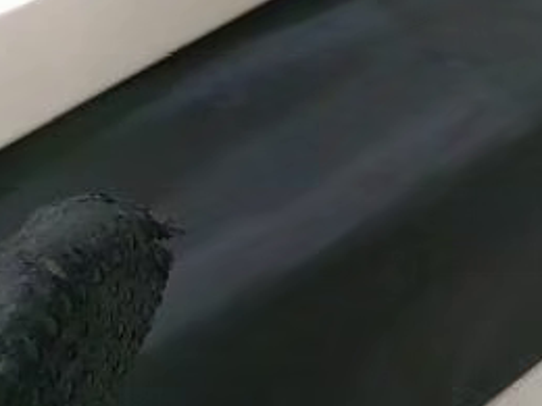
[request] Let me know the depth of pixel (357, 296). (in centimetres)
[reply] 20.2
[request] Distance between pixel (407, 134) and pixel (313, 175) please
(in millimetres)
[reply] 32
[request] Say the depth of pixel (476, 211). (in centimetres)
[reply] 22.4
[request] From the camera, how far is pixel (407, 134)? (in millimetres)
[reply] 223
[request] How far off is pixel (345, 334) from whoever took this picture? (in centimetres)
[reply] 20.3
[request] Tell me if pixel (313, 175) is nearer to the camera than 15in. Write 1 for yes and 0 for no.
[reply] 1
